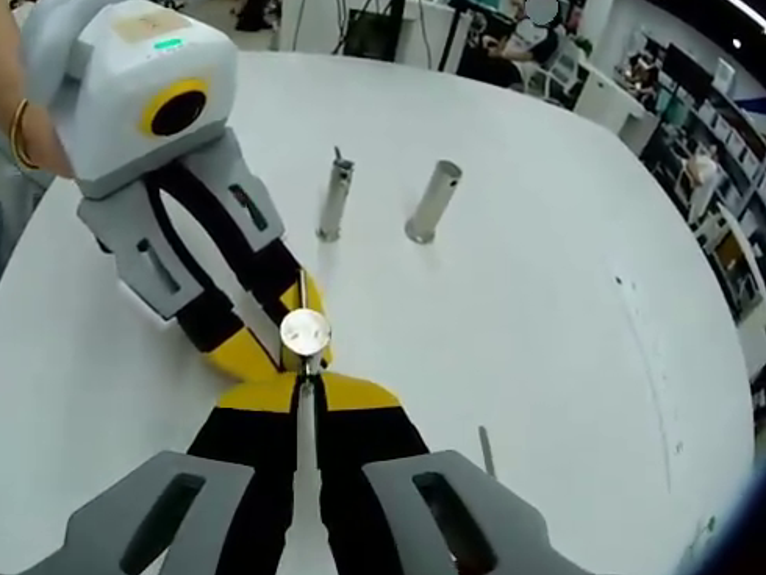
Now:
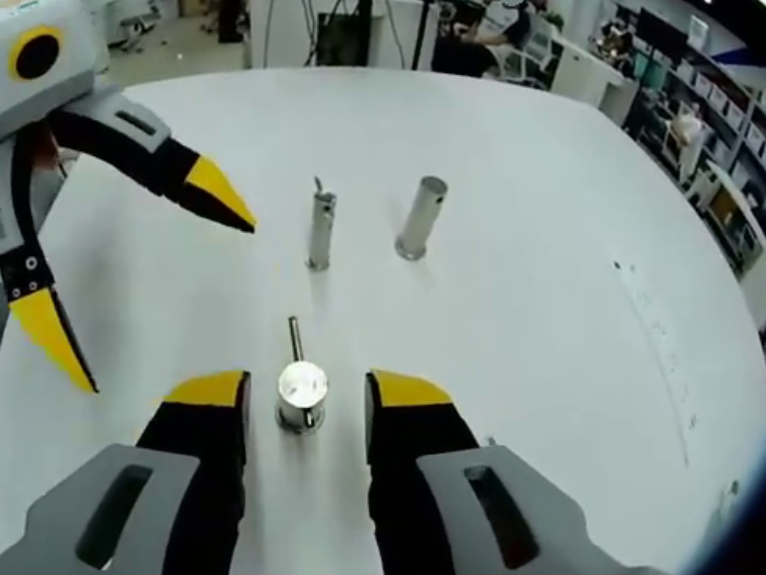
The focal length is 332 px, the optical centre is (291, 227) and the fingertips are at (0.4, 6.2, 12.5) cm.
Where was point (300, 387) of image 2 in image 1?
[302, 333]
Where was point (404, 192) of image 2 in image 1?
[418, 183]
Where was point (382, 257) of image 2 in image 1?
[391, 235]
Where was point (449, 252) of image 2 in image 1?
[456, 240]
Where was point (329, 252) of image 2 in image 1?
[340, 223]
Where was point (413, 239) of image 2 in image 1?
[423, 222]
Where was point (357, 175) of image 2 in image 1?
[375, 158]
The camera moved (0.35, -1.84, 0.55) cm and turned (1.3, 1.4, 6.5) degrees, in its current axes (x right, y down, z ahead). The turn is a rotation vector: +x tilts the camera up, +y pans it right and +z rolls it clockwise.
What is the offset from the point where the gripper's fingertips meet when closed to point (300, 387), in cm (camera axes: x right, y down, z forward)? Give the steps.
Same point in image 1: (302, 333)
Lens distortion: too large to triangulate
Depth by eye ~ 11.4 cm
Right of the camera ~ 0.3 cm
Down from the camera ~ 6.0 cm
From the fingertips = (right, down, depth) - fingertips = (0.3, 6.0, 11.4) - (0.4, 6.2, 12.5) = (-0.1, -0.2, -1.1) cm
Would closing now pinch that exact spot? yes
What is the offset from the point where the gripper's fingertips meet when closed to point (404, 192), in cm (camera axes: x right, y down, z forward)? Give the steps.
Same point in image 1: (418, 183)
Lens distortion: too large to triangulate
Depth by eye ~ 29.2 cm
Right of the camera ~ 10.4 cm
Down from the camera ~ -3.2 cm
From the fingertips = (right, down, depth) - fingertips = (10.4, -3.2, 29.2) - (0.4, 6.2, 12.5) = (10.0, -9.4, 16.7) cm
Would closing now pinch that exact spot? no
